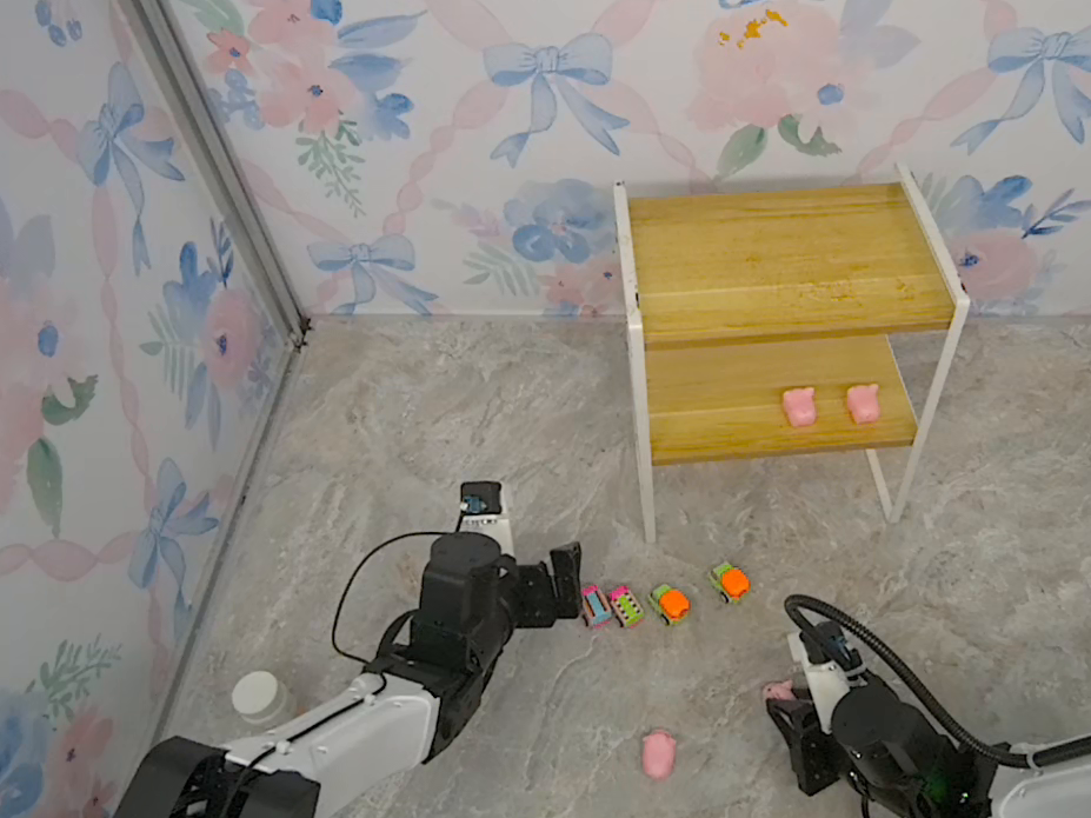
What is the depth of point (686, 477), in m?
1.065
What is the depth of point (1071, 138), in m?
1.040
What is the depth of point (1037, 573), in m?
0.985
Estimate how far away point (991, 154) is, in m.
1.053
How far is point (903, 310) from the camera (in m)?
0.772
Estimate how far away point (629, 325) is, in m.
0.731
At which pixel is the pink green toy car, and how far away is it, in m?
(629, 611), 0.924 m
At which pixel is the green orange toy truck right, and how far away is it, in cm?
(732, 583), 94.6 cm
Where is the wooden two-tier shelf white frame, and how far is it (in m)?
(763, 317), 0.773 m
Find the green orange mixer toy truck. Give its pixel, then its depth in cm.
(669, 602), 93.1 cm
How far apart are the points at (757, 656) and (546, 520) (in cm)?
29.0
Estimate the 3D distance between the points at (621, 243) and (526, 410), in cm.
39.3
